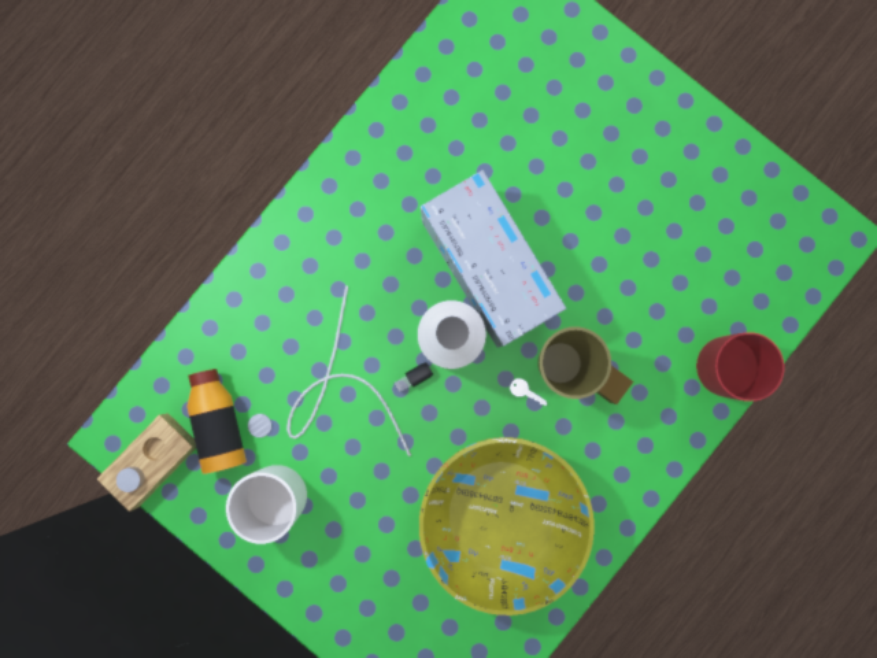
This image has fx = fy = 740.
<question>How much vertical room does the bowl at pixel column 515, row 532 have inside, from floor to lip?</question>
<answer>Around 5.2 centimeters.</answer>
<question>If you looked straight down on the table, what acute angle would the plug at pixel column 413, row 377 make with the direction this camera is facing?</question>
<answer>Around 58 degrees.</answer>
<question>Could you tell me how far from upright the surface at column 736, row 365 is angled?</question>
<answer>Around 90 degrees.</answer>
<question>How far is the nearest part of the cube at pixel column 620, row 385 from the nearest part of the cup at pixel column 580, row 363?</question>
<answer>Around 1.2 centimeters.</answer>
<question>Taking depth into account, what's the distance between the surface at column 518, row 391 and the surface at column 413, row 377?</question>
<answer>Around 11.4 centimeters.</answer>
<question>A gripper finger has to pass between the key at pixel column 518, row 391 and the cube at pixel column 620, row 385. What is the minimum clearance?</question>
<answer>Around 4.9 centimeters.</answer>
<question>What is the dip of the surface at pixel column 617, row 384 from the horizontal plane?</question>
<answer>Around 0 degrees.</answer>
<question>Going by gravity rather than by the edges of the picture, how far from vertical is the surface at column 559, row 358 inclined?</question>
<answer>Around 90 degrees.</answer>
